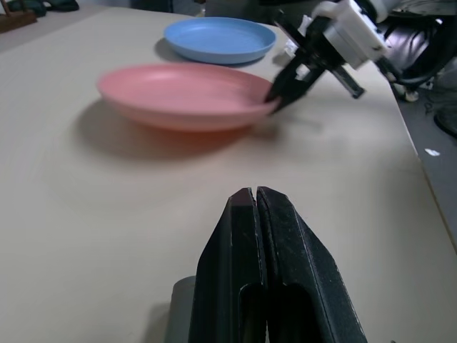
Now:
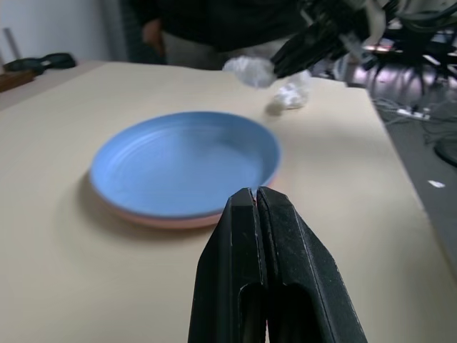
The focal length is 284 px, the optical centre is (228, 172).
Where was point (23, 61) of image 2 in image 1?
[23, 1]
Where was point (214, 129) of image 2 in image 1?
[225, 75]
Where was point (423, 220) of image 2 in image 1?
[418, 165]
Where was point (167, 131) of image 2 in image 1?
[179, 76]
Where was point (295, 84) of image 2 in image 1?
hidden
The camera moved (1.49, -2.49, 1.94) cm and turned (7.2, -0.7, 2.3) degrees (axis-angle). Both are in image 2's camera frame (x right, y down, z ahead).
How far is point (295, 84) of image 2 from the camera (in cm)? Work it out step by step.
Same point in image 1: hidden, so can't triangulate
Estimated depth ≈ 49.0 cm
